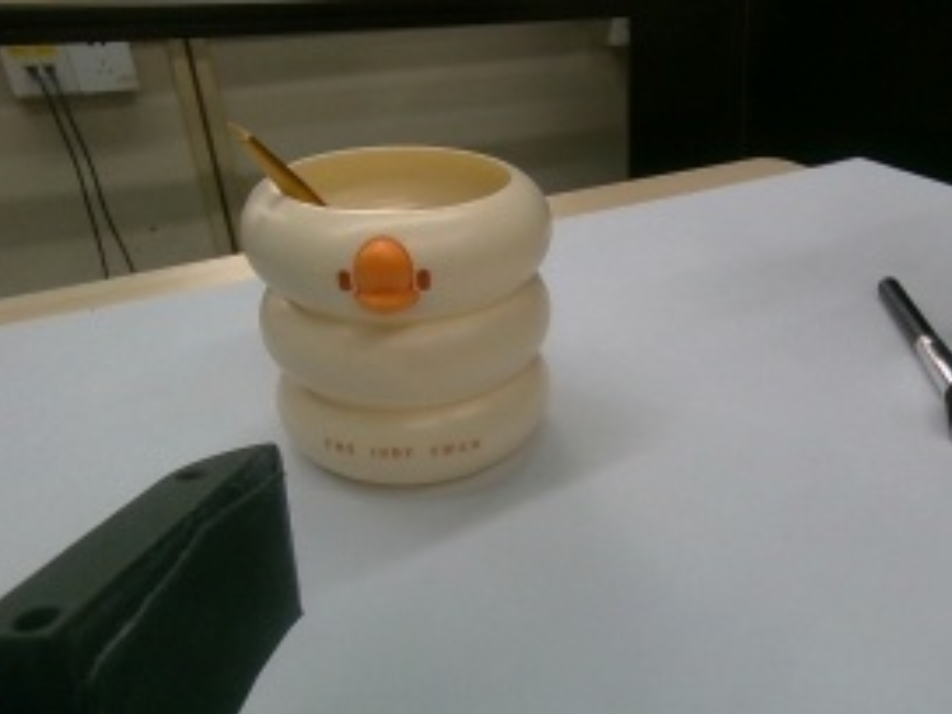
Edge to edge, the cup spans 96 mm.
The camera sees the cup at a depth of 235 mm.
The camera is separated from the brush by 343 mm.
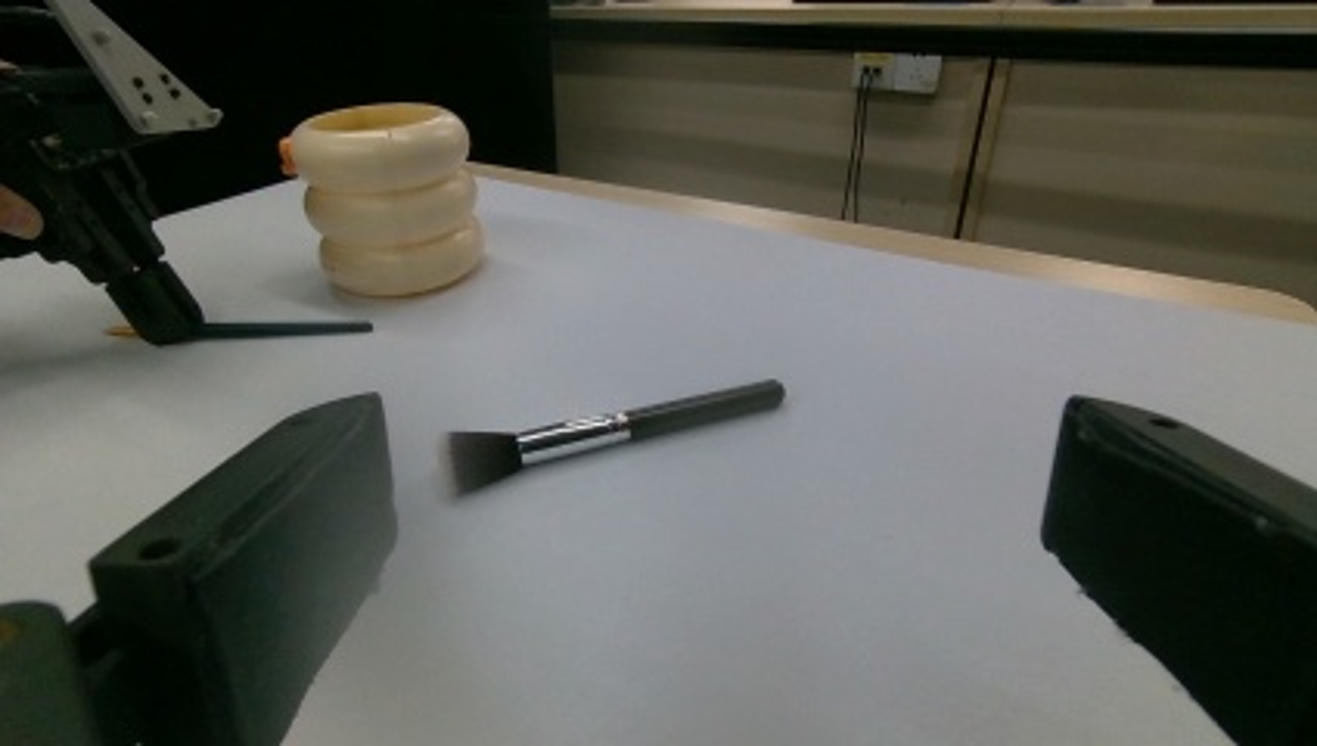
Edge to edge, the pot spans 100 mm.
The camera sees the pot at a depth of 377 mm.
